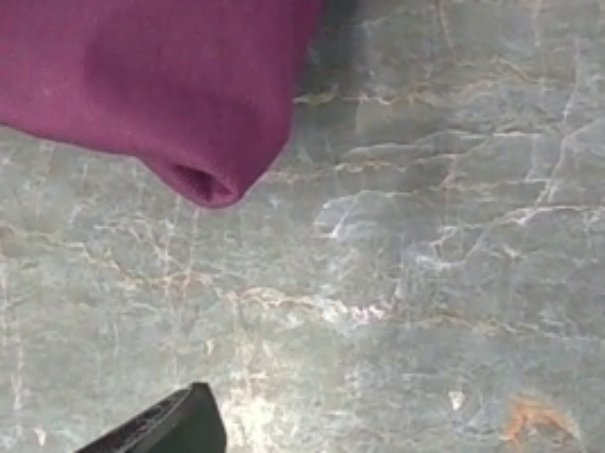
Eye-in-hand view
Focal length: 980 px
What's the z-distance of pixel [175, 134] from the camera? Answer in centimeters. About 21.4 centimeters.
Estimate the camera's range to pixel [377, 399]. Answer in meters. About 0.264 meters.
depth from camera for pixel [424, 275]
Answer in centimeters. About 26.6 centimeters.
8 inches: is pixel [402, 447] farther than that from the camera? Yes.
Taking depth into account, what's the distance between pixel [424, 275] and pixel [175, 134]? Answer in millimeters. About 85 millimeters.
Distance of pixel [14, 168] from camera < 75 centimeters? Yes.
